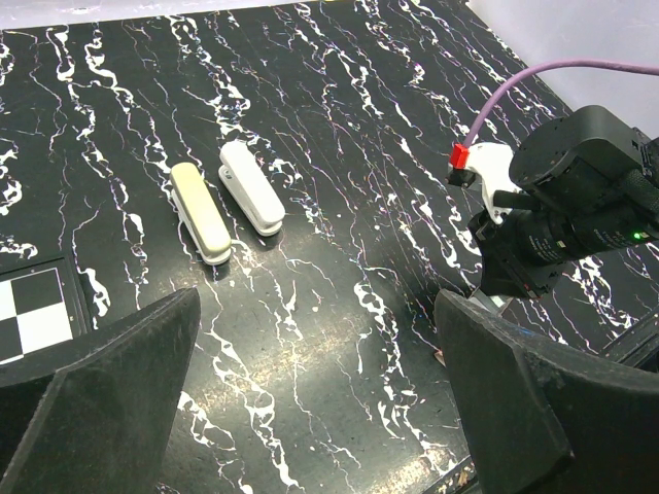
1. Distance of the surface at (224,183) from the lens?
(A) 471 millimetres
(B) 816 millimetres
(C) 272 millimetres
(A)
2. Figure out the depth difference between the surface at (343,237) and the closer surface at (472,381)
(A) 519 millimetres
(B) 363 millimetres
(B)
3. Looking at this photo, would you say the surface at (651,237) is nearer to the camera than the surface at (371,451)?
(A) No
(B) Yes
(B)
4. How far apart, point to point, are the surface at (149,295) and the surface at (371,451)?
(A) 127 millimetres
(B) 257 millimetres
(B)
